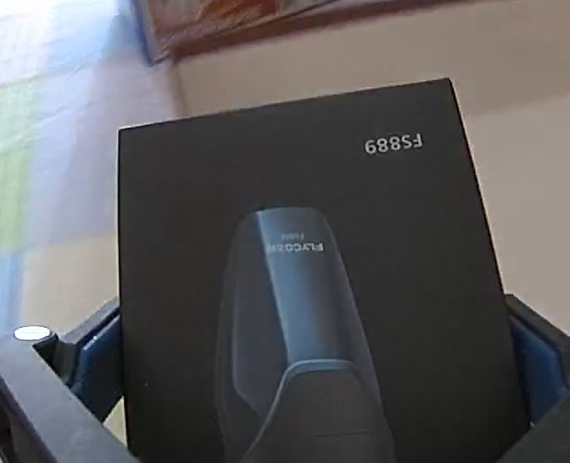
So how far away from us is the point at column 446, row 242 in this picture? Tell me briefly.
The camera is separated from the point at column 446, row 242 by 12.0 cm.

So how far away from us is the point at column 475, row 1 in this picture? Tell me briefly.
The camera is separated from the point at column 475, row 1 by 36.0 cm.

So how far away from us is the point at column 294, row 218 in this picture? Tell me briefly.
The camera is separated from the point at column 294, row 218 by 12.0 cm.

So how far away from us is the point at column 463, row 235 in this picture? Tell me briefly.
The camera is separated from the point at column 463, row 235 by 12.0 cm.

